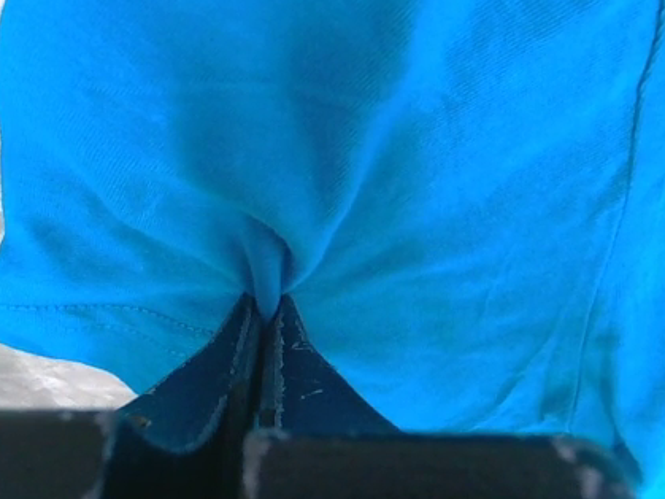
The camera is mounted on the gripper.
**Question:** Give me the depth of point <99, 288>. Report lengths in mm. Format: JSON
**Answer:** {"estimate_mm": 139}

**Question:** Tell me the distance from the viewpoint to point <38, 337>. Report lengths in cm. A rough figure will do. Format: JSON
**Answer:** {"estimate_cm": 15}

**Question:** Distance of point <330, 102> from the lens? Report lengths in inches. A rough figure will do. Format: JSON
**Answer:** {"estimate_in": 4}

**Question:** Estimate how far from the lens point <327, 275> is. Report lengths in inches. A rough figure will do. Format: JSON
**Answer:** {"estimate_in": 6}

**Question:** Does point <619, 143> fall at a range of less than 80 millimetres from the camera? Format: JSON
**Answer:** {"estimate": false}

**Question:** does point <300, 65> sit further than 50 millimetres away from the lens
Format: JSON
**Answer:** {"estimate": true}

